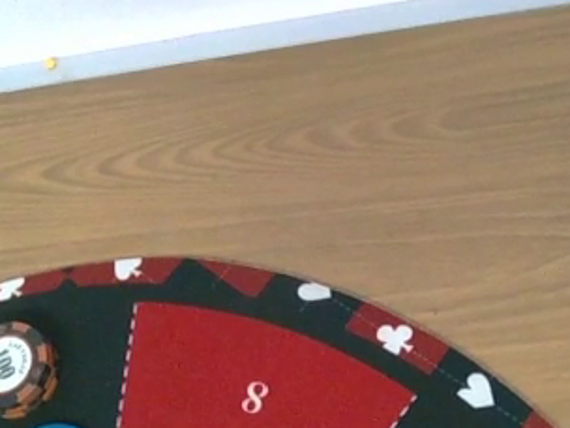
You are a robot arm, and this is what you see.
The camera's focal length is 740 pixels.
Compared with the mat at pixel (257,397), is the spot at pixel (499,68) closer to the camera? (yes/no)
no
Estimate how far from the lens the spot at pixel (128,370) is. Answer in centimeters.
32.3 centimeters
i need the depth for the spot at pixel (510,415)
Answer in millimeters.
284 millimeters
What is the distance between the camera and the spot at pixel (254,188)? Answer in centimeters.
36.4 centimeters
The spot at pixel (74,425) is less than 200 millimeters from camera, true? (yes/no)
no
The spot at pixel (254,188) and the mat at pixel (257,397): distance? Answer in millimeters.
107 millimeters
